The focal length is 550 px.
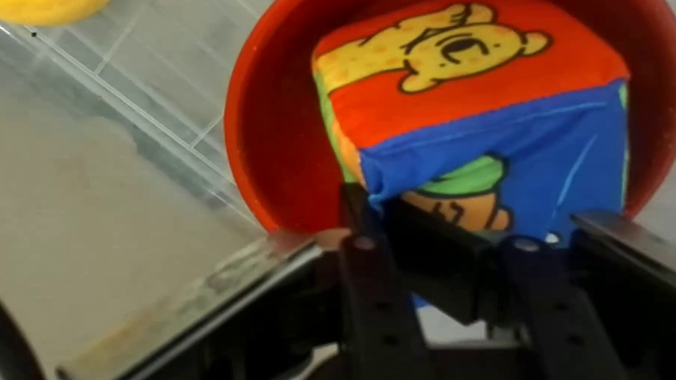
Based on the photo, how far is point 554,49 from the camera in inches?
5.95

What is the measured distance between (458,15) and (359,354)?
12.1 centimetres

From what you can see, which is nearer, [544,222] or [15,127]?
[544,222]

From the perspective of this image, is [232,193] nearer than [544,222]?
No

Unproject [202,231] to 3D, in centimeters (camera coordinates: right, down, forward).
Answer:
(-7.2, 2.2, 28.9)

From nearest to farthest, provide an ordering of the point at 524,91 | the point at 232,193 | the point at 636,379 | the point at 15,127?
1. the point at 636,379
2. the point at 524,91
3. the point at 15,127
4. the point at 232,193

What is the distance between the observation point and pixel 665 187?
0.903 ft

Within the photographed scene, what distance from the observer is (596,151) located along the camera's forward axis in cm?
14.7

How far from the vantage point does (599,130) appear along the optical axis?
14.4cm

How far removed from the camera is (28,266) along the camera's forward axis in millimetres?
210

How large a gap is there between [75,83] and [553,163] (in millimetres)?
222

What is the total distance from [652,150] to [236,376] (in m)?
0.153

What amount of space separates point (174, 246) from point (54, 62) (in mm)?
108

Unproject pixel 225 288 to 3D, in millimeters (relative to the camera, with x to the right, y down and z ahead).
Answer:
(-22, 19, 108)

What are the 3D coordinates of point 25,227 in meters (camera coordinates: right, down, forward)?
(-0.129, 0.016, 0.216)

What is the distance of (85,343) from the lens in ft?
0.696

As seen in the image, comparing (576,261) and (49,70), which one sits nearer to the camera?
(576,261)

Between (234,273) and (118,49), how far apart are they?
0.590 feet

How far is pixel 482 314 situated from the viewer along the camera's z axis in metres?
0.108

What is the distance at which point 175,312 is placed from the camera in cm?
10.0

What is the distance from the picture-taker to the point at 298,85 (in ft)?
0.716

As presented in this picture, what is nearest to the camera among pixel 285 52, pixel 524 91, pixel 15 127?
pixel 524 91
